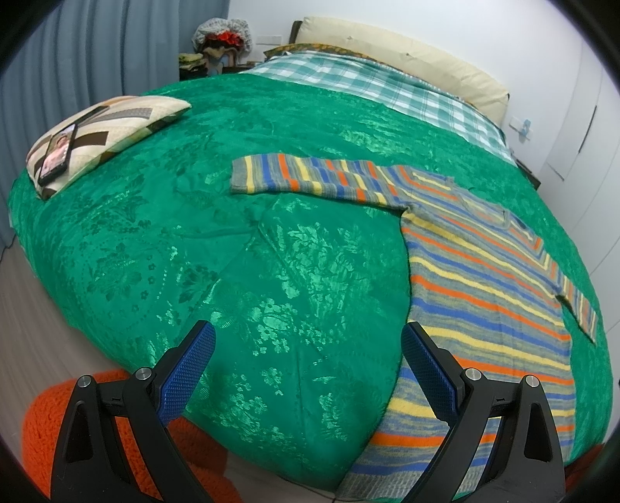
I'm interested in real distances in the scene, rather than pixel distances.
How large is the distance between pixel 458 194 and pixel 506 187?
40.7cm

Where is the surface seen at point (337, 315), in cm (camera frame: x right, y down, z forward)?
(2.5, 5.0, 19.1)

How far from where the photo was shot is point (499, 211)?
1.310 ft

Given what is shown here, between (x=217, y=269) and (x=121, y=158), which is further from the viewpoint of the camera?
(x=121, y=158)

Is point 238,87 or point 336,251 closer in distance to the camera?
point 336,251

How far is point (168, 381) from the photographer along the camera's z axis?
61 mm

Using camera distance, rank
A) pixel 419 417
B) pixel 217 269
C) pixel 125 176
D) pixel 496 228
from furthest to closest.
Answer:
pixel 496 228 → pixel 125 176 → pixel 217 269 → pixel 419 417

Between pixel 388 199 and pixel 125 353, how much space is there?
1.119 feet

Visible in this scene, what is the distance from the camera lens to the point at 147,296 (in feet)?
0.537

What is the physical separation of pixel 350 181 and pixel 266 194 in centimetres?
12.7

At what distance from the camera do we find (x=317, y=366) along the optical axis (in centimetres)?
15.9

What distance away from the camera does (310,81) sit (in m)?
1.077

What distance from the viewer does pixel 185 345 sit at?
0.272ft

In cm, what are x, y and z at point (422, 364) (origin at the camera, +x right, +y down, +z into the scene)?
(4.7, 4.5, 8.2)

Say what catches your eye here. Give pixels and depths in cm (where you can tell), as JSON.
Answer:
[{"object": "green bedspread", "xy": [252, 252], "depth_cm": 22.2}, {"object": "phone", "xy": [58, 155]}, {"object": "striped knit sweater", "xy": [484, 279], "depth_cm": 25.1}, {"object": "plaid sheet", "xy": [367, 85], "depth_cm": 109.2}, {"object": "orange rug", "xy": [43, 433]}, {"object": "patterned pillow", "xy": [105, 132]}]

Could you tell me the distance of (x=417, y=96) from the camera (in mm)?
1098

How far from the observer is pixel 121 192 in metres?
0.247

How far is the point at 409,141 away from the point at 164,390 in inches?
27.54
